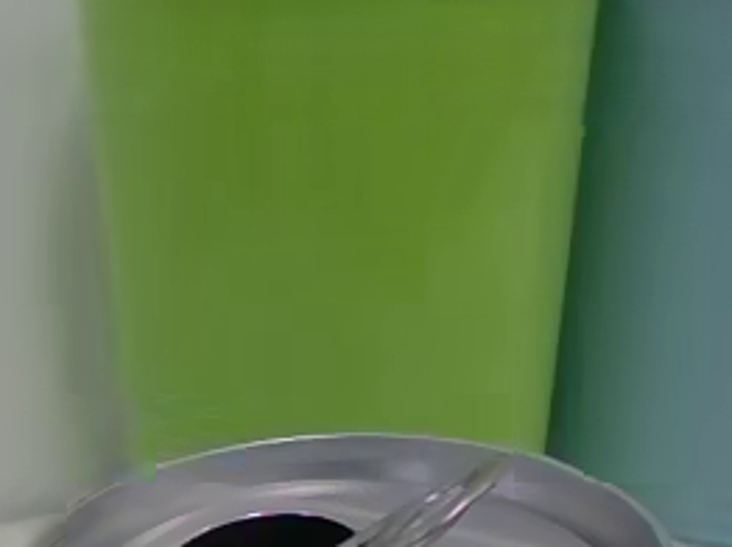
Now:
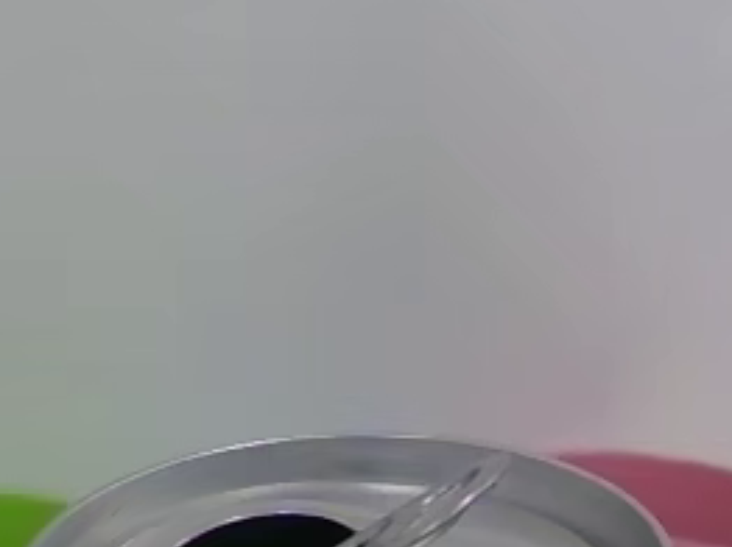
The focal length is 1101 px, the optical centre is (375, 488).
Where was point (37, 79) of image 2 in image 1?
out of view
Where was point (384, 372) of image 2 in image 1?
out of view
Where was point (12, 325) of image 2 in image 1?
out of view
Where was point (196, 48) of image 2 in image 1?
out of view
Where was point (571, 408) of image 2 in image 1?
out of view
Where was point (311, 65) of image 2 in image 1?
out of view
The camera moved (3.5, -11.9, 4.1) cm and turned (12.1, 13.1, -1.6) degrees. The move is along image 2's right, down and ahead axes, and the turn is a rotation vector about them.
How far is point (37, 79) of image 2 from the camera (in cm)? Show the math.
In image 1: out of view, so can't triangulate
Depth by eye ≈ 37.1 cm
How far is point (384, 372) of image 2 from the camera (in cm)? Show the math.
In image 1: out of view, so can't triangulate
Depth by eye ≈ 48.6 cm
